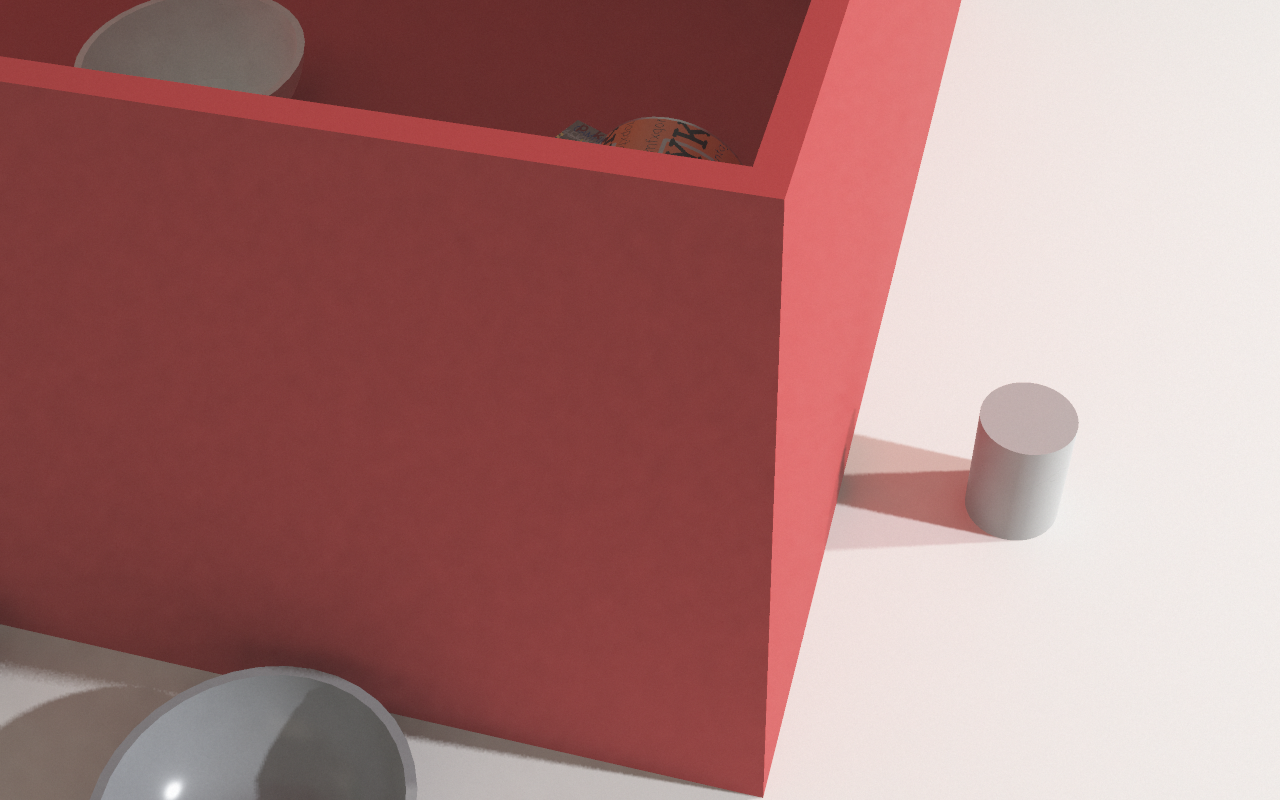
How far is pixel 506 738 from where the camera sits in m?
0.474

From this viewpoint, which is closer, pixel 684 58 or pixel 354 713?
pixel 354 713

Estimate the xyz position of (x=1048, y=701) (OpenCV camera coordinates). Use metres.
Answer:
(0.119, 0.087, 0.476)

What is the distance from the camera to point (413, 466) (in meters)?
0.387

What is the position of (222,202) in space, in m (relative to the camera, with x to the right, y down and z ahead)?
(-0.086, -0.041, 0.337)

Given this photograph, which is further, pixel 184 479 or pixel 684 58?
pixel 684 58

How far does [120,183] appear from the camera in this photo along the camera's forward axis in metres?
0.341

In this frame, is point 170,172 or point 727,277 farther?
point 170,172

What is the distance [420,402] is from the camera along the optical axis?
368 millimetres

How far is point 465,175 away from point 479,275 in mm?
26

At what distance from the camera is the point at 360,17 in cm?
71.3

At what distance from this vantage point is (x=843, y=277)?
1.387ft

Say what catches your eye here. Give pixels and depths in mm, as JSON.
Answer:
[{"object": "cylinder", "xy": [1020, 460], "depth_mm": 487}]

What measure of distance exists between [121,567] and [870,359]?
0.833 ft

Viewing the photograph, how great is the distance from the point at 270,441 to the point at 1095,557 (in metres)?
0.260

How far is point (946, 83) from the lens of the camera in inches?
26.43

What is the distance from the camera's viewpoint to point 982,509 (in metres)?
0.512

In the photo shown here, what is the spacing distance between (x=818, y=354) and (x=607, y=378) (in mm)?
72
